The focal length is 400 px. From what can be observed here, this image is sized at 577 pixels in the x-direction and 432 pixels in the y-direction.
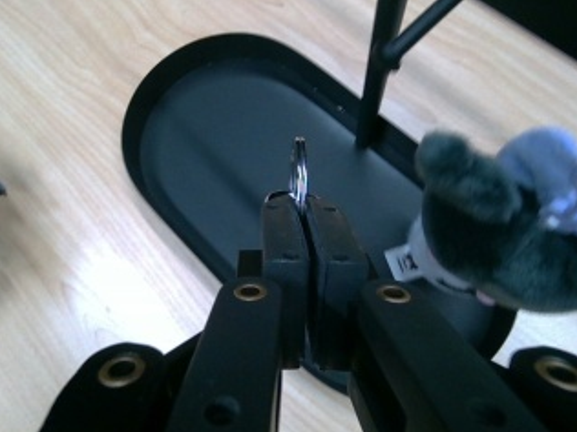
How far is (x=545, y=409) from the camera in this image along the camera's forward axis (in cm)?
5.4

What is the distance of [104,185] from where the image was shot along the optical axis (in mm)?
306

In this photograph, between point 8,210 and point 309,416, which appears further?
point 8,210

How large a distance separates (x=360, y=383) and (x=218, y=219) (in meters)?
0.226

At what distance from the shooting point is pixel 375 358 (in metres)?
0.070

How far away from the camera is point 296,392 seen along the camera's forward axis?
0.256m

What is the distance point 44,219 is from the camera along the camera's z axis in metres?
0.303

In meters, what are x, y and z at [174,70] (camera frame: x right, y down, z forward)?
(-0.090, -0.115, 0.307)

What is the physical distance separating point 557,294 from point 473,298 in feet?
0.365

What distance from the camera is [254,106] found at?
0.309 metres

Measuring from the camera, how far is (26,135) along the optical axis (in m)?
0.324

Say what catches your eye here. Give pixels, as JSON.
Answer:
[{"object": "grey plush toy", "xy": [510, 225]}, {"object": "small metal key ring", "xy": [298, 170]}]

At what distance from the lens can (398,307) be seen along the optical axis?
0.070 m

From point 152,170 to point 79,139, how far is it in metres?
0.073

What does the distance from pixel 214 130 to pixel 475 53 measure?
208 mm

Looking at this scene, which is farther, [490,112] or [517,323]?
[490,112]

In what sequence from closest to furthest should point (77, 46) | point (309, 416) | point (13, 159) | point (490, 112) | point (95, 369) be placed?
point (95, 369) < point (309, 416) < point (490, 112) < point (13, 159) < point (77, 46)

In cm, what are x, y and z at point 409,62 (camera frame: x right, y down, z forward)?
(9.3, -11.9, 31.2)
